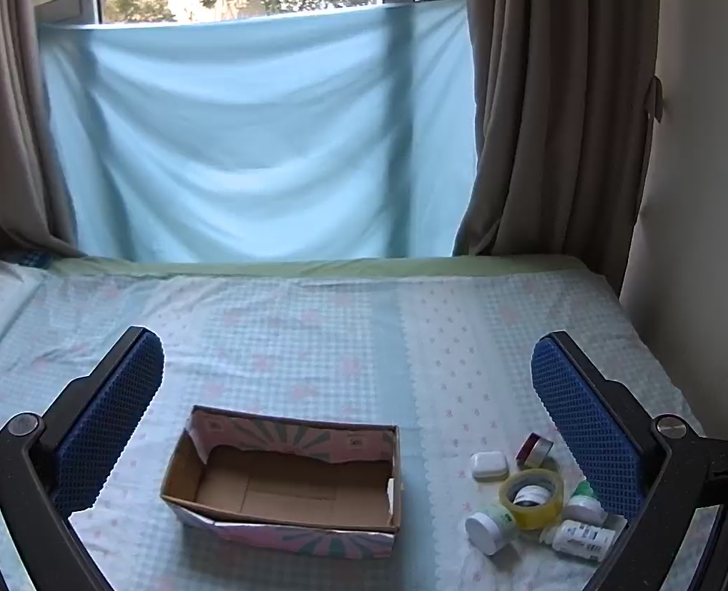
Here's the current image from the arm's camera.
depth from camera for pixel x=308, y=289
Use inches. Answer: Approx. 40.6 inches.
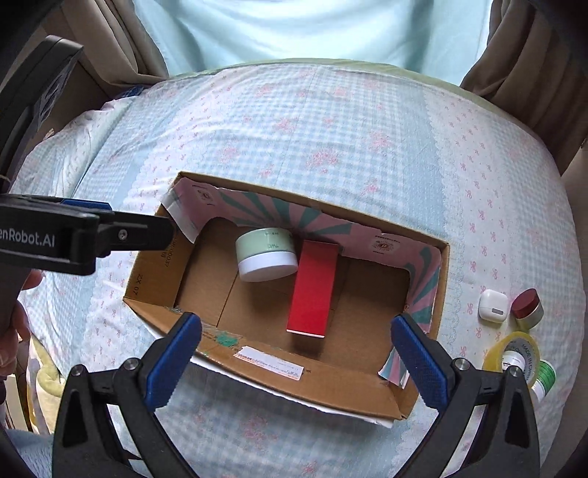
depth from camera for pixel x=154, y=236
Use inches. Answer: Approx. 4.0 inches.
